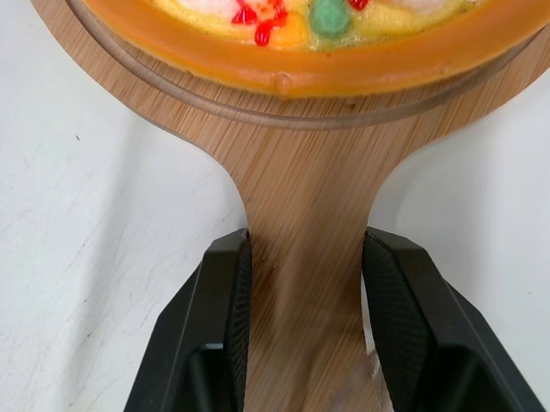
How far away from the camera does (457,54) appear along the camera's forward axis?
83mm

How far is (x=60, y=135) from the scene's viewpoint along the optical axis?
112mm

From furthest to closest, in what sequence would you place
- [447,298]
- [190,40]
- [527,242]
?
[527,242], [190,40], [447,298]

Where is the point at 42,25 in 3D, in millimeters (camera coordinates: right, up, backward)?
(-78, 60, -116)

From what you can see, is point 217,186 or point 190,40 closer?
point 190,40

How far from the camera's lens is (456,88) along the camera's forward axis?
96mm

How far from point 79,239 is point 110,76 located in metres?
0.051

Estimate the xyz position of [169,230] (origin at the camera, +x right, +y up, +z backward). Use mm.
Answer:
(-33, -7, -108)

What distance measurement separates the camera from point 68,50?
104 millimetres

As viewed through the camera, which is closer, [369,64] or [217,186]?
[369,64]

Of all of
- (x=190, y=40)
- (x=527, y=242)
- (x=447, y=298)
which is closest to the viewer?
(x=447, y=298)

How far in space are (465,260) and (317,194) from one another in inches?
2.08

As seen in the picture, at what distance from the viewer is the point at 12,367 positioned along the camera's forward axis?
10.4cm

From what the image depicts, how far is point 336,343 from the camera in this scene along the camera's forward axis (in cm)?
9.1

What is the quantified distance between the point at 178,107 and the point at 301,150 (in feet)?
0.123

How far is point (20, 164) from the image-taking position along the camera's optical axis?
112mm

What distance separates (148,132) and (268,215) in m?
0.047

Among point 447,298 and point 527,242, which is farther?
point 527,242

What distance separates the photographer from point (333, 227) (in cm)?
9.3

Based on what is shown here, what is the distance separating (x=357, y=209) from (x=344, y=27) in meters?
0.046

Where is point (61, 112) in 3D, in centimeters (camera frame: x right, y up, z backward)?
(-7.0, 3.0, -11.3)

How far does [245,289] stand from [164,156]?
5.4 centimetres

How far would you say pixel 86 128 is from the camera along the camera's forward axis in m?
0.112
